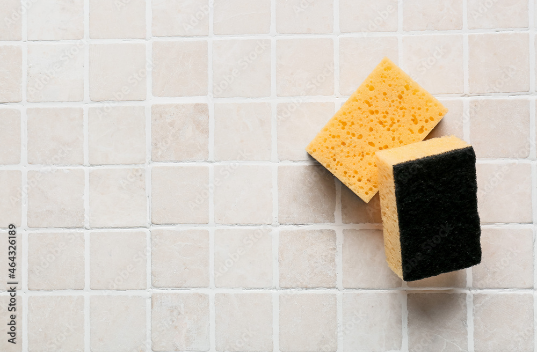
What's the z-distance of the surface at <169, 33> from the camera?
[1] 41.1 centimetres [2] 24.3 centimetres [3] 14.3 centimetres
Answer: [1]
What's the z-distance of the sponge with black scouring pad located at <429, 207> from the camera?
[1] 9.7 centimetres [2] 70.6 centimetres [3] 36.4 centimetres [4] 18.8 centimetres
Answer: [3]
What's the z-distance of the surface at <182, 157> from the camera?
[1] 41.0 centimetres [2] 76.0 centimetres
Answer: [1]
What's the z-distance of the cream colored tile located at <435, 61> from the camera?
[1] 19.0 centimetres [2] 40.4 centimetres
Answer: [2]
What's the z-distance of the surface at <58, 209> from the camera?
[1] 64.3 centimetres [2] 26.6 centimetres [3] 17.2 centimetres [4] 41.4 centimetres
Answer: [4]
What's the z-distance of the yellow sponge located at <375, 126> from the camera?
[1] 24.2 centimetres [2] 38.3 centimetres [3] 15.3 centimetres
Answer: [2]
